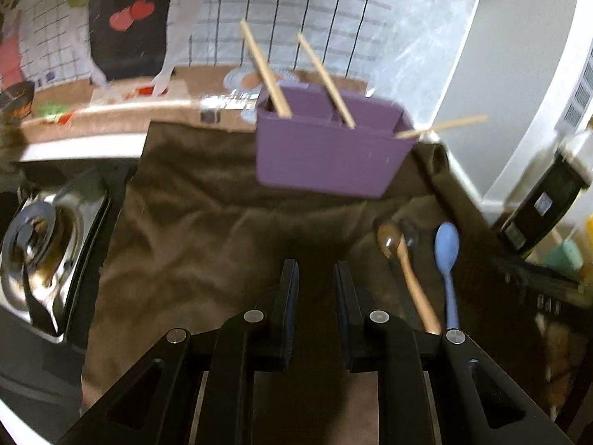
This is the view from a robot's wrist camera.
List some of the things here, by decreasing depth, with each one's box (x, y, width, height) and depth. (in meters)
- blue spoon: [434, 222, 25, 107], 0.288 m
- wooden chopstick: [240, 19, 53, 99], 0.288 m
- wooden chopstick: [297, 32, 59, 97], 0.286 m
- wooden spoon: [377, 222, 65, 113], 0.285 m
- wooden chopstick: [396, 115, 92, 24], 0.278 m
- purple plastic container: [256, 82, 162, 116], 0.277 m

